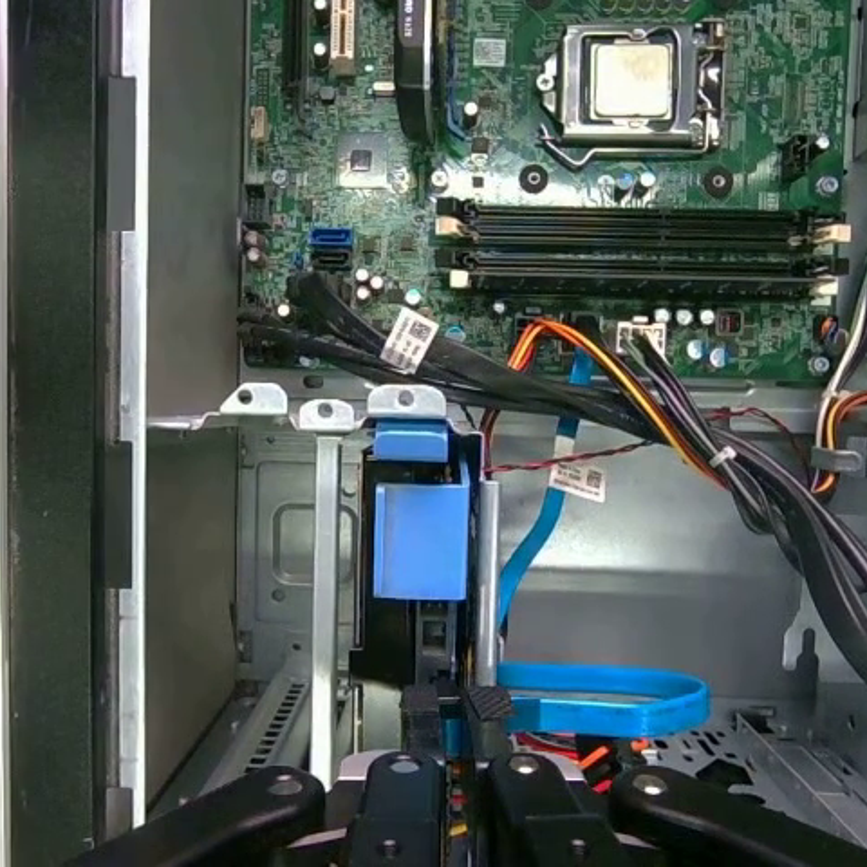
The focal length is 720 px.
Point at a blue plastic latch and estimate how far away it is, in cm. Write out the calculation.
Position in the image: (419, 519)
Endpoints: (422, 484), (422, 600)
Span in pixels = 600 - 484 = 116 px
Real span ≈ 2.6 cm
Depth = focal length * real span / span in pixels = 720 * 2.6 / 116 = 16.1 cm
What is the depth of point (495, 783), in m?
0.111
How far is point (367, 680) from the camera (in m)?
0.169
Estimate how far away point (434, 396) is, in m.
0.159
